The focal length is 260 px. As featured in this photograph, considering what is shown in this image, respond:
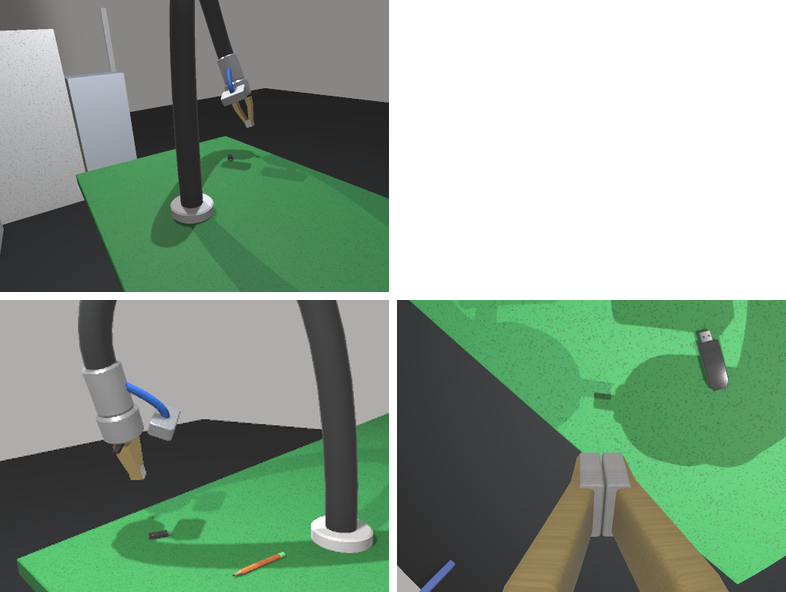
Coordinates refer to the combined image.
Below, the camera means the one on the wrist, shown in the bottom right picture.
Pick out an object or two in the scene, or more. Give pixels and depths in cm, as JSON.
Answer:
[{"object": "plug", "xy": [713, 362], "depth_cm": 14.9}]

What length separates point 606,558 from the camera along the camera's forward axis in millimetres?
1283

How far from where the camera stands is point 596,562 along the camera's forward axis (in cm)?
132.2

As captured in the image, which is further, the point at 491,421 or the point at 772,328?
the point at 491,421

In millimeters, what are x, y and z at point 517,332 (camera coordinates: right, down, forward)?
(-58, -90, 188)

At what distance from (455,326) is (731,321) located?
229 millimetres

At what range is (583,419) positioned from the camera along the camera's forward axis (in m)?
0.20

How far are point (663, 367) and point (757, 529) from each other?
16.1 centimetres

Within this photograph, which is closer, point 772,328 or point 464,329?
point 772,328

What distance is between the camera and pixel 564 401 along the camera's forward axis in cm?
19.9

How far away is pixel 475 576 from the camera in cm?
190.2

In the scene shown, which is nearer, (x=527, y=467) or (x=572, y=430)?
(x=572, y=430)

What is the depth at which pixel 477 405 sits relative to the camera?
1.15 m

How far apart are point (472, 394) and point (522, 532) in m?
0.81

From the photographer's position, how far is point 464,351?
105.6cm

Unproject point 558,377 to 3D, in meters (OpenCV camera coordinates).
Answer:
(-0.025, -0.052, 0.193)

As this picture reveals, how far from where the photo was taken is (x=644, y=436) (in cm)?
19.1

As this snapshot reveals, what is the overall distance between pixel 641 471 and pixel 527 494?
114.8 cm
